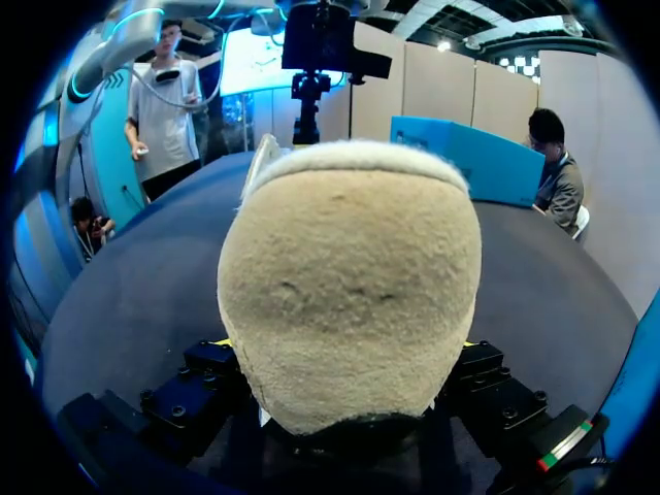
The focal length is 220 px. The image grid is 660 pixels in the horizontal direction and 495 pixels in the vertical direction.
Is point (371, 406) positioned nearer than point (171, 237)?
Yes

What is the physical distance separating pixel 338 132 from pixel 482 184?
5.476 feet

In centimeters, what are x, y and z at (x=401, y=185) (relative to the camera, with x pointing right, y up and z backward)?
(1.3, 1.5, -4.5)

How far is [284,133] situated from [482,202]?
1.90 meters

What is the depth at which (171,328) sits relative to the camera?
0.12 m

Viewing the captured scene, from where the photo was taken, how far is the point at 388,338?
4.7 cm

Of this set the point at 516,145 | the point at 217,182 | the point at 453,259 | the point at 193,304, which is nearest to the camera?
the point at 453,259

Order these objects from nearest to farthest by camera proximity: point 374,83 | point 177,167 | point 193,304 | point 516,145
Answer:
point 193,304, point 516,145, point 177,167, point 374,83

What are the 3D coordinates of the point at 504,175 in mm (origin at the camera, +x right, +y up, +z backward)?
(330, 160, -336)

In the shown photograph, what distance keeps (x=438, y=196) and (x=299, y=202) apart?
0.03 m

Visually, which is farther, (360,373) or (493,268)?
(493,268)

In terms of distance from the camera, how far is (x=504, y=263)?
0.20 meters

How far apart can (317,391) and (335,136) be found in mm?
1983

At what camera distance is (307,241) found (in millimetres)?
44

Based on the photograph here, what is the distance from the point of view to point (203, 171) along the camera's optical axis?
558 mm

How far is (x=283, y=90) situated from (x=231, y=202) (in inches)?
72.16

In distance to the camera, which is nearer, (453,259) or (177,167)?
(453,259)

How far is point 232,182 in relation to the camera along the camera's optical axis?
424 millimetres

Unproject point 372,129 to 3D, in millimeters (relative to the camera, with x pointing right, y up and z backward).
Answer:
(264, 1155, -1773)

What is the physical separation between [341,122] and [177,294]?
1.90 m

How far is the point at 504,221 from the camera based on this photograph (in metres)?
0.30

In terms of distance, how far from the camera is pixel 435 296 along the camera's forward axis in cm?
4.7

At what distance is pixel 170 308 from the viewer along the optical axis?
0.14 metres
